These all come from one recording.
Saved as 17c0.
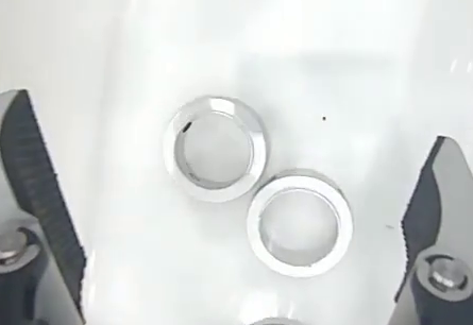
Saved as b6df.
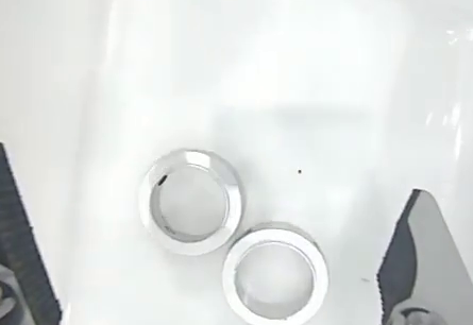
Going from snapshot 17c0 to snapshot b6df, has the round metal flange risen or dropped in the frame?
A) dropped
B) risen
A
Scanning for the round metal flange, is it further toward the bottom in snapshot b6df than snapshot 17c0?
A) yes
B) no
A
